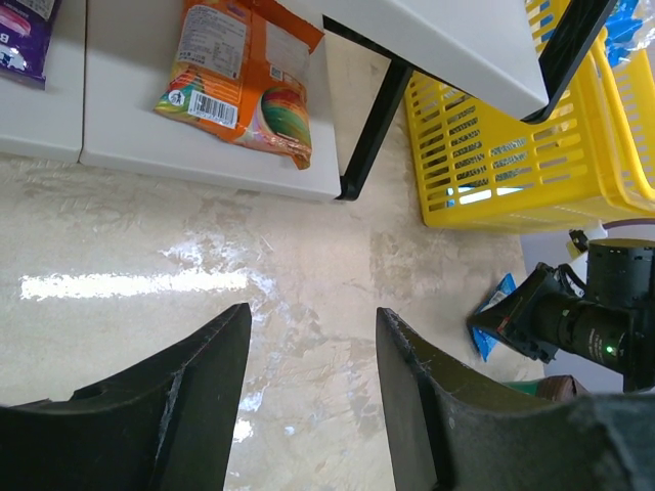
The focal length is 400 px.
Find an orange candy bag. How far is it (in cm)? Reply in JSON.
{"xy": [242, 60], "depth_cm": 31.9}
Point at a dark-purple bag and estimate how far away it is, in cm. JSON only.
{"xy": [35, 17], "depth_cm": 24.4}
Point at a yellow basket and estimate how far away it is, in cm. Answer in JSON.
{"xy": [494, 173], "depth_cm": 43.7}
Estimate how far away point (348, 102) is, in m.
0.485
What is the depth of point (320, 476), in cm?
36.2
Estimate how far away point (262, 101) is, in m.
0.324
